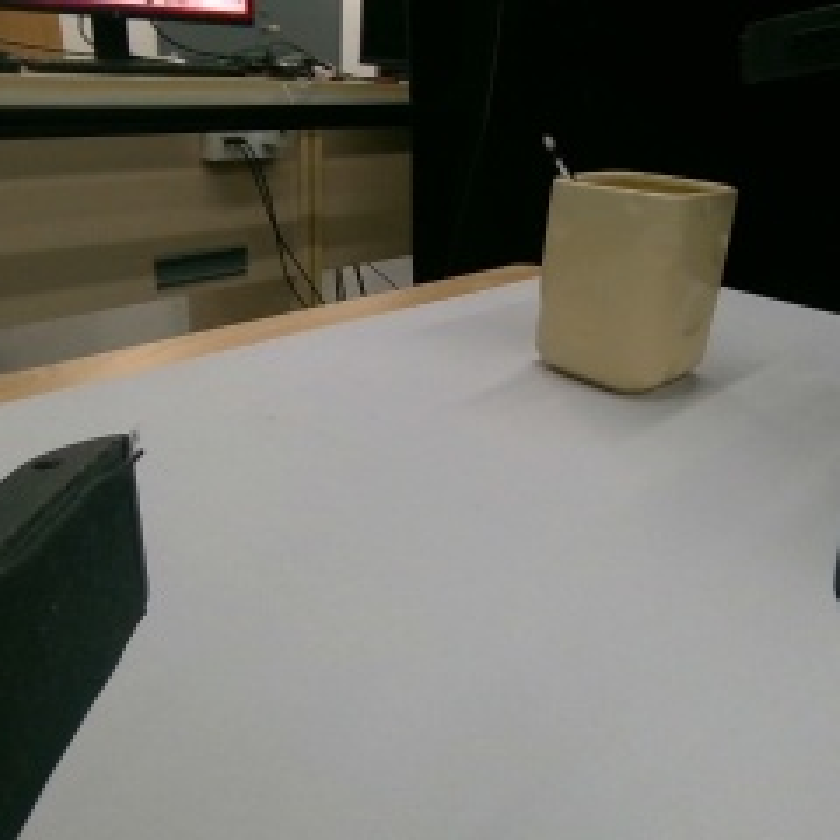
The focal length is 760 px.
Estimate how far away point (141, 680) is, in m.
0.218
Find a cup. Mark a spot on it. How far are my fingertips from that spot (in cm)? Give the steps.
Where the fingertips would meet: pixel (472, 470), depth ≈ 11.4 cm
Cup: pixel (638, 222), depth ≈ 38.0 cm
Forward = object depth − fingertip depth = 38.0 − 11.4 = 26.6 cm
Right of the fingertips ≈ 10.6 cm
Down from the fingertips ≈ -10.7 cm
Distance = √(forward² + right² + down²) = √(26.6² + 10.6² + (-10.7)²) = 30.6 cm
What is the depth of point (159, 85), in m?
1.262
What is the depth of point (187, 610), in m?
0.247
